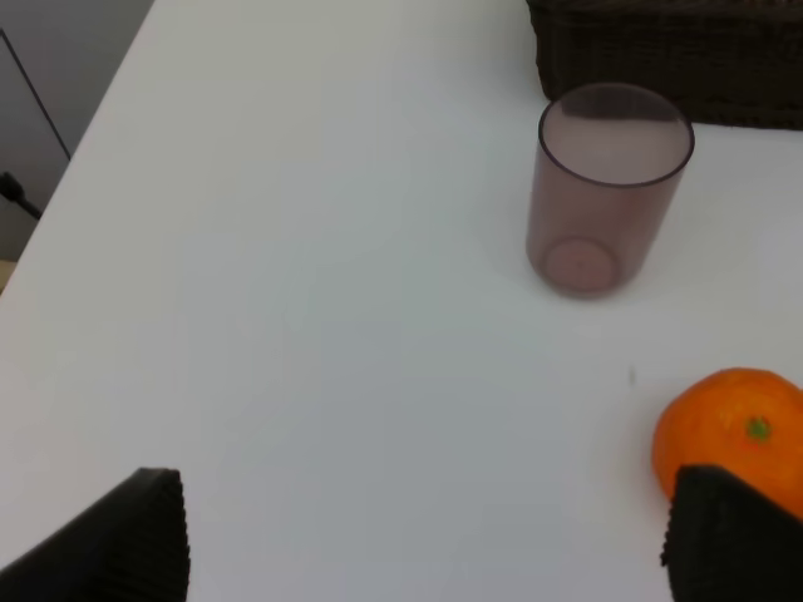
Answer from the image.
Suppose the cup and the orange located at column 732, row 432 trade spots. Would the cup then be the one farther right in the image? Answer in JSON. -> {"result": "yes"}
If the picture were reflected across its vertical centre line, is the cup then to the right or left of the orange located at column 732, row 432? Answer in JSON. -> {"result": "right"}
